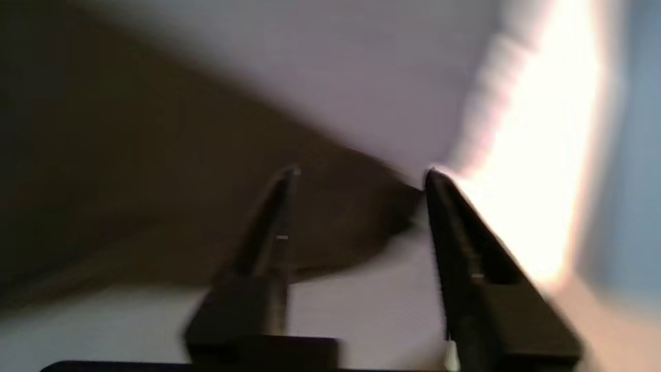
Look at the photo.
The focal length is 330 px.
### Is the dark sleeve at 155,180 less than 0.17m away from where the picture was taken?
no

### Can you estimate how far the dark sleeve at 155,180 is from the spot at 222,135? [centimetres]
6.4cm

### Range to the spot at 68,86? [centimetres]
21.1cm

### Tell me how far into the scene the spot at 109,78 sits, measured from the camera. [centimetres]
22.8cm

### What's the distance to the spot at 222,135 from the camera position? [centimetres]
28.0cm

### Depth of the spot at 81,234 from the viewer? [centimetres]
22.1cm

